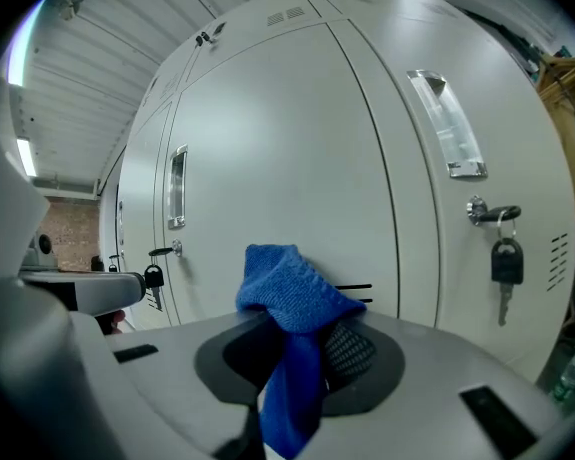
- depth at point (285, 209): 116 mm
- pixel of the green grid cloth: not in the image
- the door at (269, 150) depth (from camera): 121 mm
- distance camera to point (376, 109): 89 mm
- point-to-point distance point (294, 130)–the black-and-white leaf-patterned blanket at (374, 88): not in this picture
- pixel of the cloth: (292, 306)
